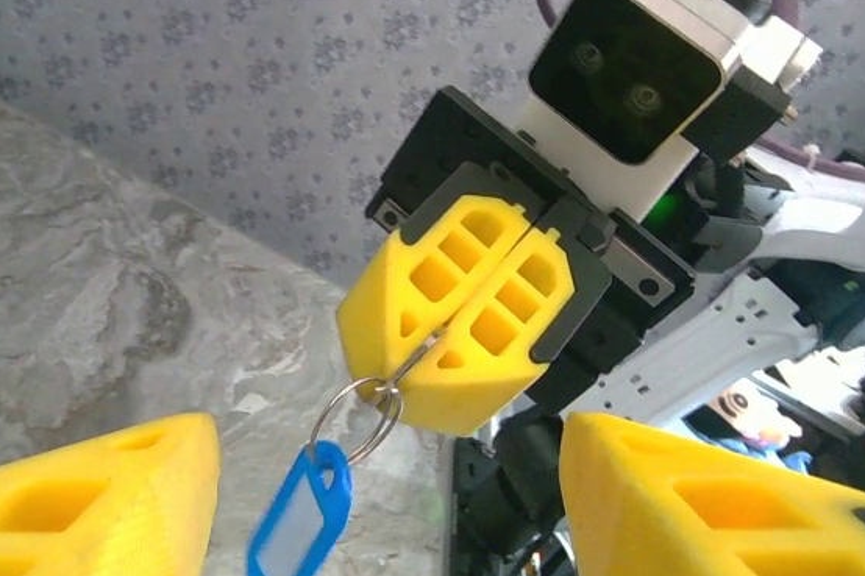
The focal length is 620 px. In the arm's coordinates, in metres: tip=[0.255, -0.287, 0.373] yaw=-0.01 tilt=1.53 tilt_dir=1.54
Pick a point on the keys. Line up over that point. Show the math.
Keys: at (300, 520)
Going straight down, the gripper lands: below the picture
Offset right in the picture ≈ 0.005 m
Offset up in the picture ≈ 0.023 m
Picture right, in the arm's axes = (cos(yaw), sin(yaw)) = (cos(-0.01), sin(-0.01)) = (1.000, -0.010)
Picture up, in the arm's axes = (-sin(yaw), cos(yaw)) = (0.010, 1.000)
Move = offset right × picture right + offset up × picture up = 0.005 × (1.000, -0.010) + 0.023 × (0.010, 1.000) = (0.005, 0.023) m
Goal = tip + move = (0.255, -0.287) + (0.005, 0.023) = (0.260, -0.264) m
Distance to move = √(0.005² + 0.023²) = 0.024 m
Already lined up (within 0.02 m)? 0.024 ≥ 0.02, so no
